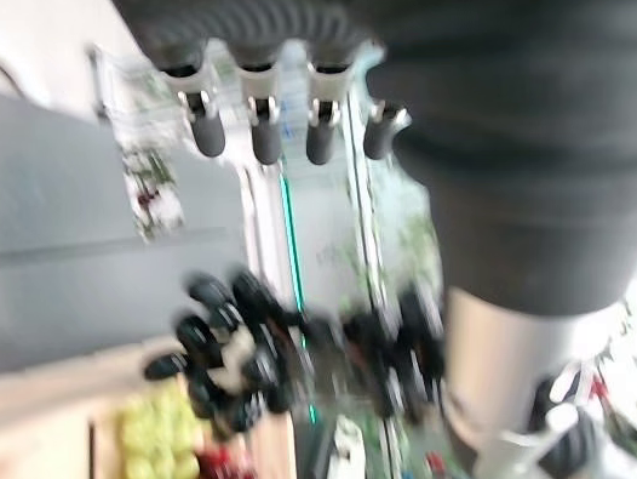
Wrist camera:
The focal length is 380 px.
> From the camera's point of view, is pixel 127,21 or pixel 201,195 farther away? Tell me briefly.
I'd go with pixel 201,195.
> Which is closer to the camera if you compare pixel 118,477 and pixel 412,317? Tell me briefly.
That's pixel 412,317.
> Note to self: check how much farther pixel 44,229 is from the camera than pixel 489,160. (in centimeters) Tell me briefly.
The gap is 28.1 cm.
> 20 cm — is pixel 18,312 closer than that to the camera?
no
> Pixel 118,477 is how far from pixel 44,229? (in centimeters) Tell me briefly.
They're about 22.6 cm apart.
